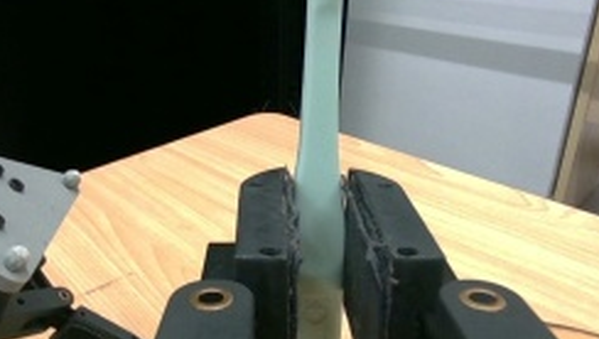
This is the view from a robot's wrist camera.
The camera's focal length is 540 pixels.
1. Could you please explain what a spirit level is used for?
A spirit level is used to check whether a surface is perfectly horizontal or vertical.
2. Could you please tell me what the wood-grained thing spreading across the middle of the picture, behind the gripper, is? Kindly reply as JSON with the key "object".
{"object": "table"}
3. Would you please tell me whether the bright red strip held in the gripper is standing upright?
The strip held in the gripper is upright, but it is pale green rather than bright red.
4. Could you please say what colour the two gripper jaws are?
The two gripper jaws are black.
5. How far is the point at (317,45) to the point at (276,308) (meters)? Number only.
0.05
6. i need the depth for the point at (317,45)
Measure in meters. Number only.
0.10
